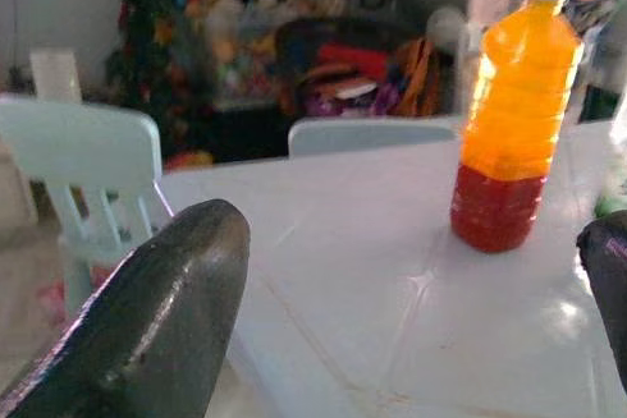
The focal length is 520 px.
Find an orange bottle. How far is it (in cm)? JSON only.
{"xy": [516, 110], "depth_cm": 34.4}
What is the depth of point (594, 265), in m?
0.097
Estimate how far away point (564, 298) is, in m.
0.352
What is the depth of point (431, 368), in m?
0.280
